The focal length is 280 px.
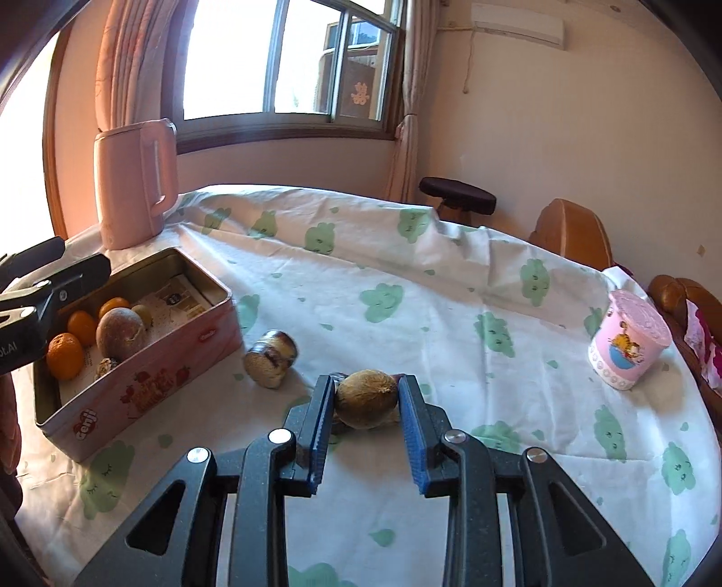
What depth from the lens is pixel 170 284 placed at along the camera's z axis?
262 millimetres

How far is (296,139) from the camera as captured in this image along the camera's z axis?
1.294 meters

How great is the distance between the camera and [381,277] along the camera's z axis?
12.66 inches

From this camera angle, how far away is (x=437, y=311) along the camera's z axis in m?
0.280

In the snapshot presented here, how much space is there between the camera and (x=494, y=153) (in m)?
1.825

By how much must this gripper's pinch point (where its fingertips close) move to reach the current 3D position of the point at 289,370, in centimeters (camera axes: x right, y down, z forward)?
(-5.8, 0.9, 7.4)

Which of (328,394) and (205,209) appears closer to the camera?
(328,394)

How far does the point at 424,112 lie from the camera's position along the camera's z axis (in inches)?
75.66

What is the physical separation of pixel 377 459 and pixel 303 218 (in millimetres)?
315

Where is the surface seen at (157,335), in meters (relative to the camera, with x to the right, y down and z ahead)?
(-0.194, 0.023, 0.207)

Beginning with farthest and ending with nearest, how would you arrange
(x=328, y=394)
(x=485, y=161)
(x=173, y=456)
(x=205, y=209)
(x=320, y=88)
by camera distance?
(x=485, y=161) → (x=320, y=88) → (x=205, y=209) → (x=173, y=456) → (x=328, y=394)

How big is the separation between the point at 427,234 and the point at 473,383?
20.2cm

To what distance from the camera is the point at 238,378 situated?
191 millimetres

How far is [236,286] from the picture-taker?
10.80 inches

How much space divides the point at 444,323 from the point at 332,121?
1785 millimetres

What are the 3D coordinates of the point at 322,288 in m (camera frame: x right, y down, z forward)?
(-0.045, -0.024, 0.296)

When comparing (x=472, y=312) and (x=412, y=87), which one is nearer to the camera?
(x=472, y=312)

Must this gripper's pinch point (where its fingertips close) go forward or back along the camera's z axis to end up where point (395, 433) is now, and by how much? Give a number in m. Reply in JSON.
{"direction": "forward", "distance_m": 0.042}

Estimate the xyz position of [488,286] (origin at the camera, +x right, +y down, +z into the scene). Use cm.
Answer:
(15.0, -2.9, 30.9)

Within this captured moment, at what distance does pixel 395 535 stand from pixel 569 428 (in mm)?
171

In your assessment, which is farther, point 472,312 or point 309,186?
point 309,186

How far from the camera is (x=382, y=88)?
1.658 meters

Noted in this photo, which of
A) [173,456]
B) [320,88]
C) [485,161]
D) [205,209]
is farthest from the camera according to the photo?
[485,161]

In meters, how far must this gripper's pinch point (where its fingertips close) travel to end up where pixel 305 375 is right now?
0.086

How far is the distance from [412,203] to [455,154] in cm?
60.0

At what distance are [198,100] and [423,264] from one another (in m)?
1.330

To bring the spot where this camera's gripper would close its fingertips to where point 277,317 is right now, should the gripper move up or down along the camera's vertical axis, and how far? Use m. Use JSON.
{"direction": "up", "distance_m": 0.031}
